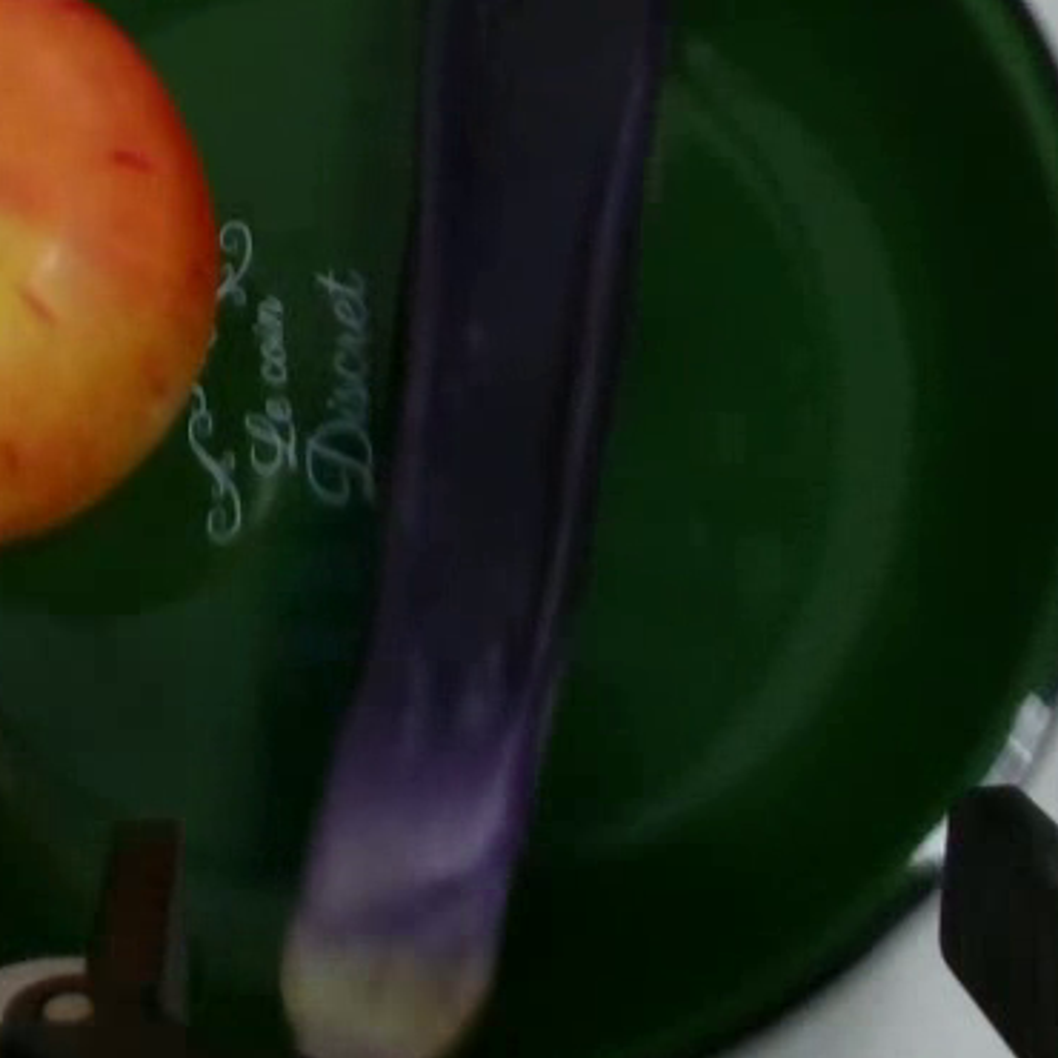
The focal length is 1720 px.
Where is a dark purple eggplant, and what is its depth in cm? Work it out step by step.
Position in the image: (541, 61)
Edges: (388, 517), (583, 546)
Span in pixels = √((583 - 388)² + (546 - 517)²) = 197 px
Real span ≈ 2.5 cm
Depth = focal length · real span / span in pixels = 1720 · 2.5 / 197 = 21.8 cm
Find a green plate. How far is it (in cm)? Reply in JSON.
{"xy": [859, 501], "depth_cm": 24.9}
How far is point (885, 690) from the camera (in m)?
0.239
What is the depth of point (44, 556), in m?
0.269
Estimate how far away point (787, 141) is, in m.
0.257
